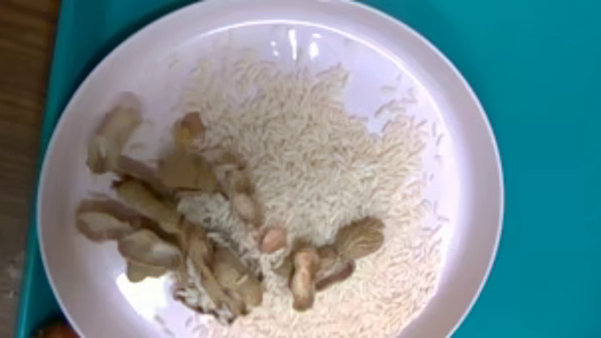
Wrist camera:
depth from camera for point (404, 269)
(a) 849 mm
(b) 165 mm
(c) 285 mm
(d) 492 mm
(c) 285 mm
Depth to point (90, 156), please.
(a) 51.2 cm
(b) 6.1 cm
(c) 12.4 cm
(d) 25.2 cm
(d) 25.2 cm
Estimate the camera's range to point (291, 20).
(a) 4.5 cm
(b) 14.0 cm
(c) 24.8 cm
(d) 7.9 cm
(c) 24.8 cm
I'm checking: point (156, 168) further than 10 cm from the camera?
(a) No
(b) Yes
(b) Yes
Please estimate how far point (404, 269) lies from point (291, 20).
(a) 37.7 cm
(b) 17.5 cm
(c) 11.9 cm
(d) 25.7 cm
(c) 11.9 cm
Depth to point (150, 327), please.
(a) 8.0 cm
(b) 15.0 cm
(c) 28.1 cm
(c) 28.1 cm
